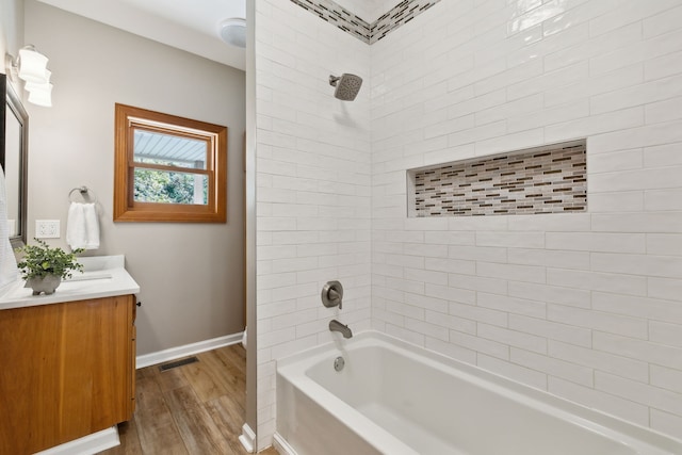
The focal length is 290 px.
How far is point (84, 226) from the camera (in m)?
2.162
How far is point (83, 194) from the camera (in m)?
2.271
